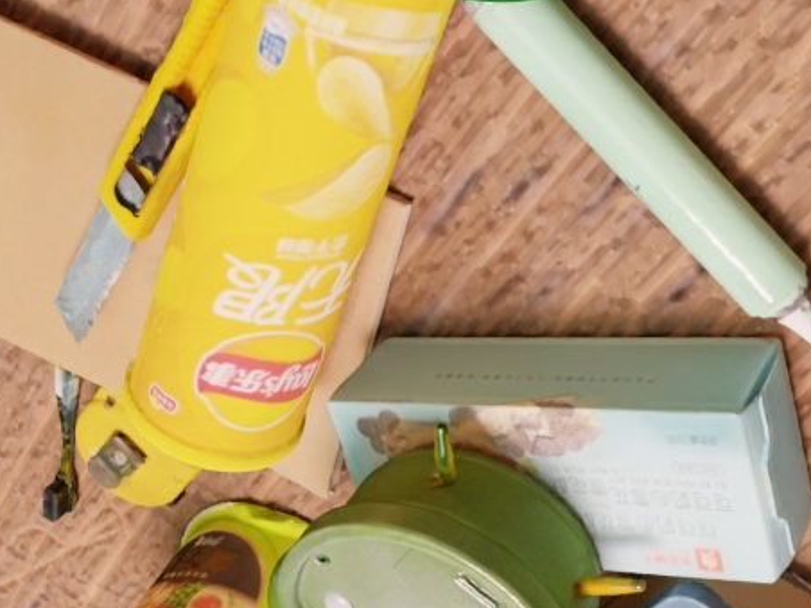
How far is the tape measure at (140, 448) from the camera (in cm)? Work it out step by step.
Edge pixels: (81, 406), (178, 498)
Physical size ≈ 6.0 cm
Size in pixels = sqrt((178 - 81)^2 + (498 - 406)^2) = 134 px
Focal length ≈ 1650 px
Depth = focal length * physical size / size in pixels = 1650 * 6.0 / 134 = 73.9 cm
